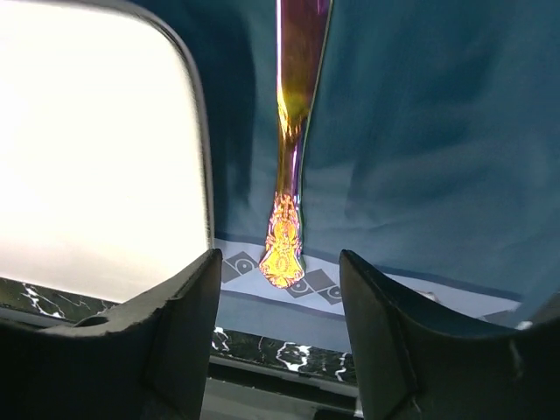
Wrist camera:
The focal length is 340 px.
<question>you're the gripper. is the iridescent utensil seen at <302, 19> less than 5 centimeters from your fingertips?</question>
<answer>no</answer>
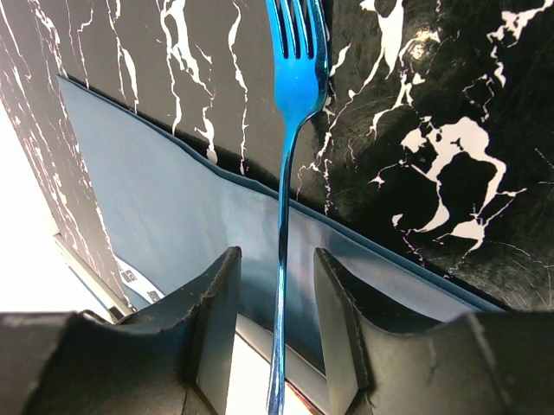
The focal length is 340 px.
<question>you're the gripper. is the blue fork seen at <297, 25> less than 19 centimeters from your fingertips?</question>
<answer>yes</answer>
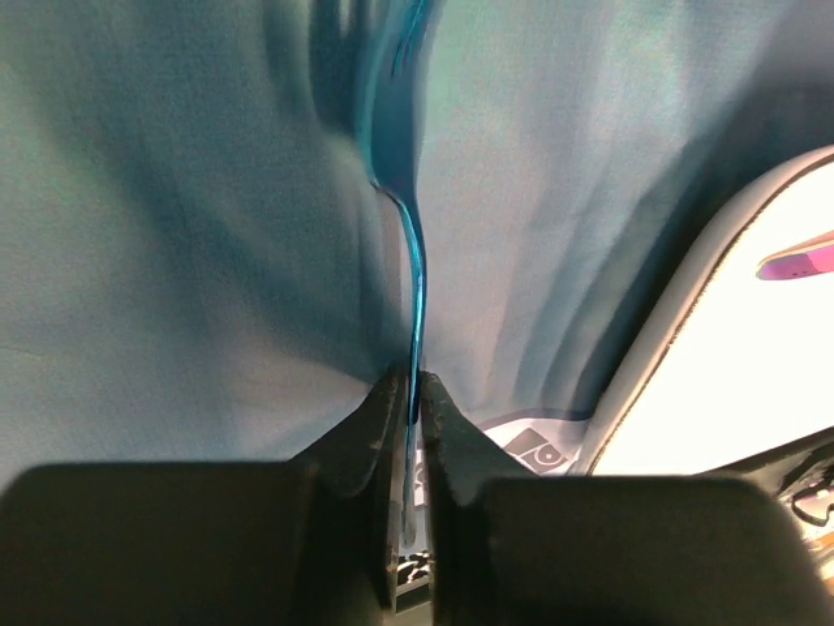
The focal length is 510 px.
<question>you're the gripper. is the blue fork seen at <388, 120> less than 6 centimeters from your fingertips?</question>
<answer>no</answer>
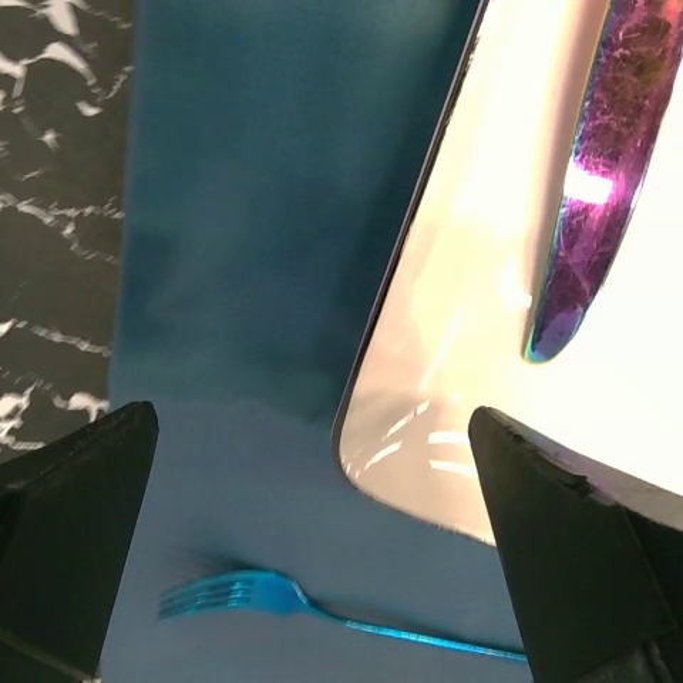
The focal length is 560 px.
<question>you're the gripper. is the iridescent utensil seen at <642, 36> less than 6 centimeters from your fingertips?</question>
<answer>no</answer>
